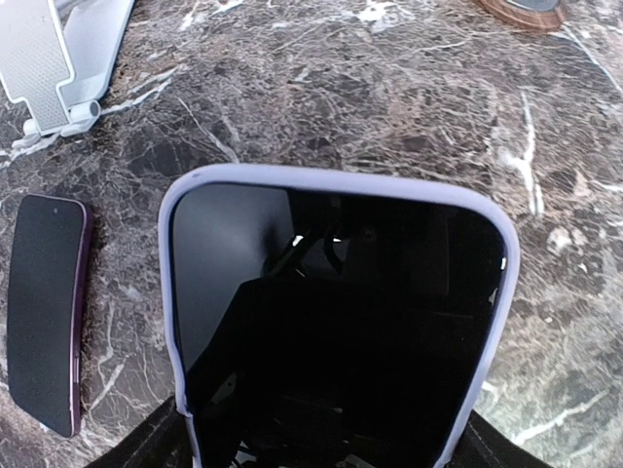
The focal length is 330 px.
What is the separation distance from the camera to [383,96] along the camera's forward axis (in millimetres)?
155

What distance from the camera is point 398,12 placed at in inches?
6.35

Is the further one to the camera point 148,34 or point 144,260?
point 148,34

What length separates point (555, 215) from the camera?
13.9 centimetres

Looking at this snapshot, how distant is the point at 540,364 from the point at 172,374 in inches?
7.34

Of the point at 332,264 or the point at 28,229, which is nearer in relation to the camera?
the point at 332,264

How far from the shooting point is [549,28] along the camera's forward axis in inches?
5.86

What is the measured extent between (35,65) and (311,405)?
220 mm

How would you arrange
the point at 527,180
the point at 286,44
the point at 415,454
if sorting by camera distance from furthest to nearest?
the point at 286,44 → the point at 527,180 → the point at 415,454

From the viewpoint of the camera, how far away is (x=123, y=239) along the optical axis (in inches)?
6.31

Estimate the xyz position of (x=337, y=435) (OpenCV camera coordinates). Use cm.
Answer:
(0.9, 5.6, 8.2)

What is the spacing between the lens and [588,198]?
5.41 inches

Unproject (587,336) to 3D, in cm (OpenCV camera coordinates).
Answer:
(15.3, 5.5, 12.9)

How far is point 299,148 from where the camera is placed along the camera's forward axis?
156mm

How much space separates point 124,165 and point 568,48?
289mm

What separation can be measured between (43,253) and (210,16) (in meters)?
0.178

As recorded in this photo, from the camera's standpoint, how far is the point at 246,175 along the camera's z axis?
0.064 metres
